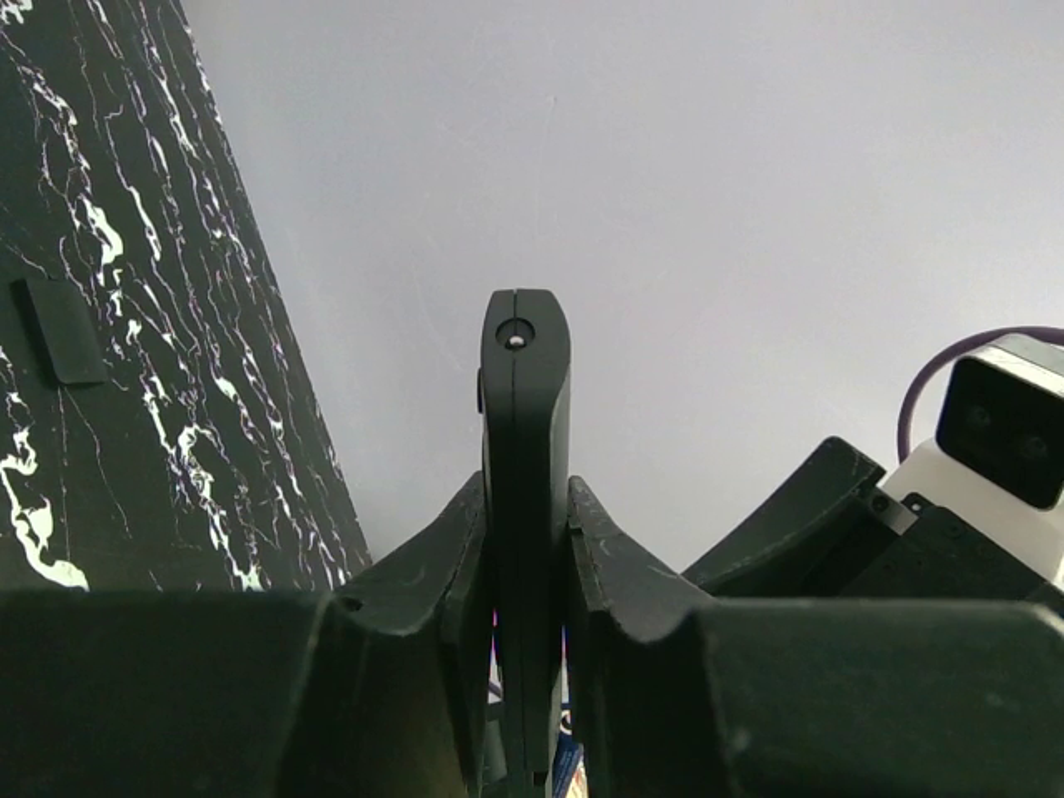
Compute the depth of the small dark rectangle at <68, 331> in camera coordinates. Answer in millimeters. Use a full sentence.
Looking through the camera, the small dark rectangle at <68, 331> is about 344 mm away.

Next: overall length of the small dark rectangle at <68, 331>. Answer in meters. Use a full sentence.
Lengthwise, the small dark rectangle at <68, 331> comes in at around 0.058 m.

